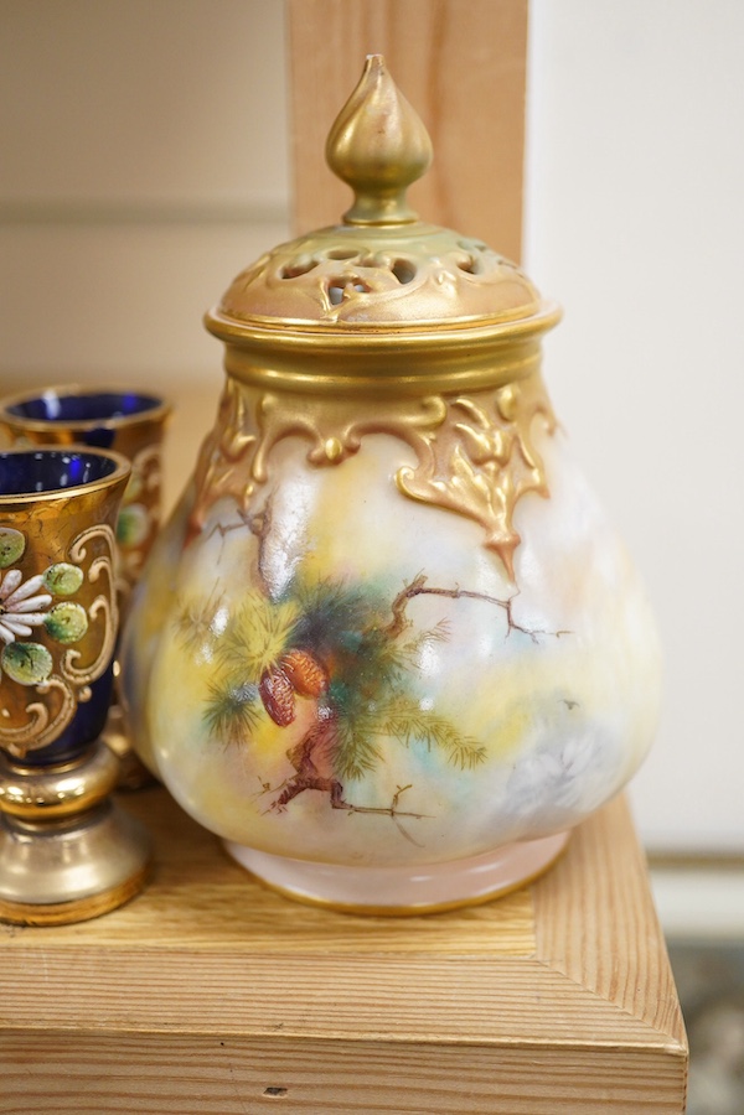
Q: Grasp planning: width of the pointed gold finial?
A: roughly 2.5 cm
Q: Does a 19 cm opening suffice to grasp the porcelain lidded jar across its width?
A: yes
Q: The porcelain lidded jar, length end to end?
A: roughly 20.4 cm
